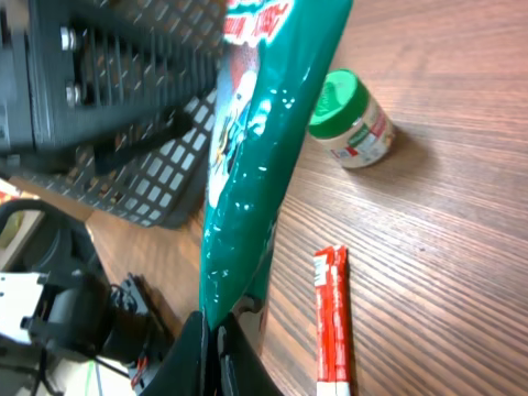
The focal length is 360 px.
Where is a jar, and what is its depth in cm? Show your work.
Pixel: (350, 122)
Edge pixels: (324, 146), (372, 98)
Span in the image = √((372 - 324)² + (146 - 98)²) = 68 px
True span ≈ 6.0 cm
Depth = focal length × true span / span in the image = 360 × 6.0 / 68 = 31.8 cm
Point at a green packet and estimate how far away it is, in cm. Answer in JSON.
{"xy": [281, 32], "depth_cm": 6.4}
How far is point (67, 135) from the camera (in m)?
0.137
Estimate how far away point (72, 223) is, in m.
1.777
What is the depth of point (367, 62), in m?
0.447
